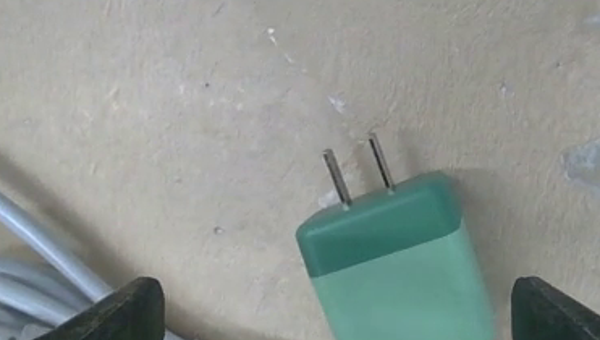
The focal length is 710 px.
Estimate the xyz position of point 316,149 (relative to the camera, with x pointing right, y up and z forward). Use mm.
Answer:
(5, 6, 204)

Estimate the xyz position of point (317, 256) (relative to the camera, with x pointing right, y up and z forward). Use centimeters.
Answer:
(0.5, -2.2, 17.9)

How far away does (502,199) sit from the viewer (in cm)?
19.1

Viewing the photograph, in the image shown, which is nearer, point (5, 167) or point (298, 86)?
point (298, 86)

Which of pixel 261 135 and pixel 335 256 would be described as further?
pixel 261 135

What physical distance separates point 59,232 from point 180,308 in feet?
0.153

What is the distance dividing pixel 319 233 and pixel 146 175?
6.7 cm

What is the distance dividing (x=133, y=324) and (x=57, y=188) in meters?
0.111

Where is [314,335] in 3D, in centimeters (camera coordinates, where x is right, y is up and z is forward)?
(0.5, -5.0, 21.0)

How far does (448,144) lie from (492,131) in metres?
0.012

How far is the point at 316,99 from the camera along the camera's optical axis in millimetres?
202

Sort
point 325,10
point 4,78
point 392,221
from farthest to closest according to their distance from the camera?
1. point 4,78
2. point 325,10
3. point 392,221

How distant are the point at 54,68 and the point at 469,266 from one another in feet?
0.456

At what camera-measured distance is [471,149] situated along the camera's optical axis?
19.2 cm

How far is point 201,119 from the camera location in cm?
21.2

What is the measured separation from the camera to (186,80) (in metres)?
0.212

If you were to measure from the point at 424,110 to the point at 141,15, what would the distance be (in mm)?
88

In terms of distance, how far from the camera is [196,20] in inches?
8.23

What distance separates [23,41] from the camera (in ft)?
0.737

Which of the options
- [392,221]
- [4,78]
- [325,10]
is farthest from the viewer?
[4,78]

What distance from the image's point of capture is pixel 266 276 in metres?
0.212

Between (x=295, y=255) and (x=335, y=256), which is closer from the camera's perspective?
(x=335, y=256)

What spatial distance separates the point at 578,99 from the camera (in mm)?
183
